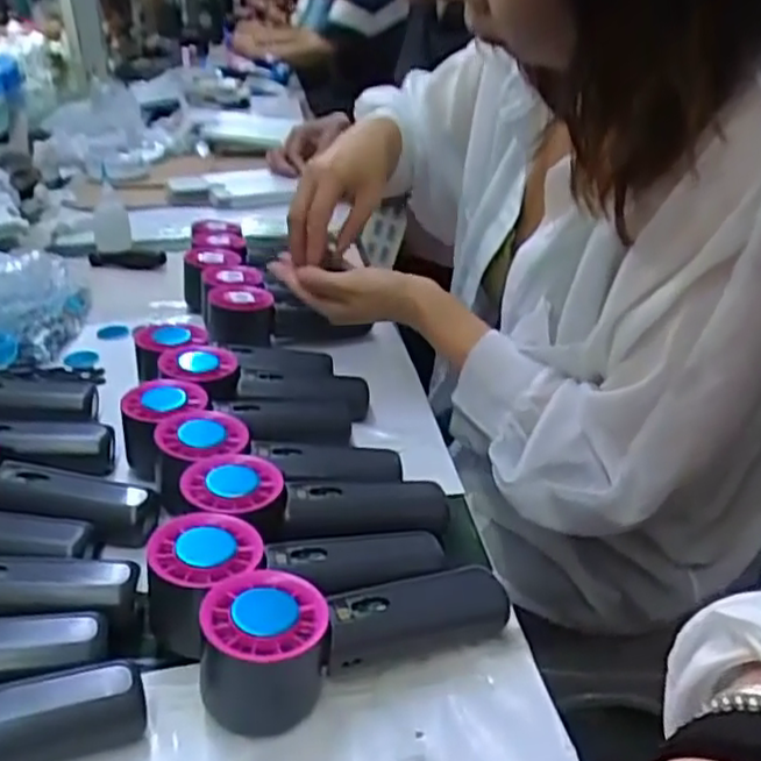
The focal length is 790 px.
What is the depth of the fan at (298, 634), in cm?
38.6
